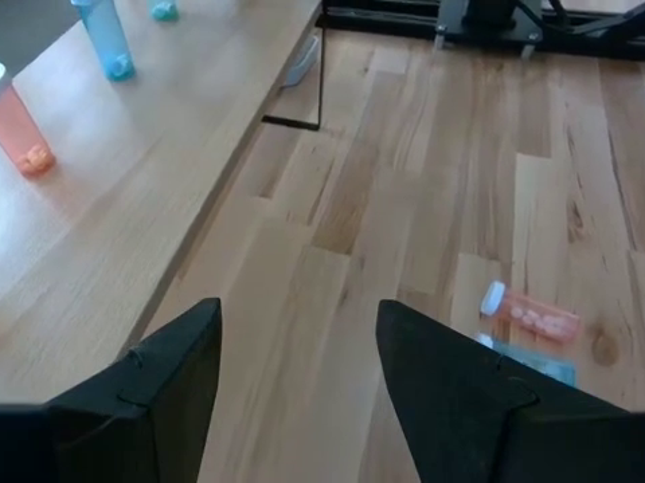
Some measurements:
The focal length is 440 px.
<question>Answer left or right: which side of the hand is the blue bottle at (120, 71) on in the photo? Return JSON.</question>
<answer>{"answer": "left"}</answer>
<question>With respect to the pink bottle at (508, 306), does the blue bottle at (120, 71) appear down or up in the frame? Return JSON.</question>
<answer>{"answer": "up"}</answer>
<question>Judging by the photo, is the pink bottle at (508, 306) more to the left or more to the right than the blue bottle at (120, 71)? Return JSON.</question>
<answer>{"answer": "right"}</answer>
